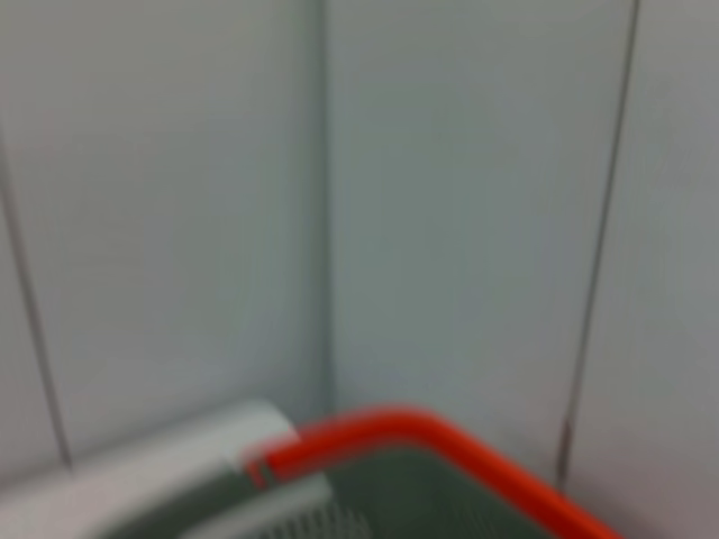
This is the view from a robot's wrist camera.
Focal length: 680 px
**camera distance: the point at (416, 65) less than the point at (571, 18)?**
Nope

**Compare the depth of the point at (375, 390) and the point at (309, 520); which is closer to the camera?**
The point at (309, 520)

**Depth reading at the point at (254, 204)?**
0.697 m

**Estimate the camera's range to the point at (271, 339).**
0.774 m

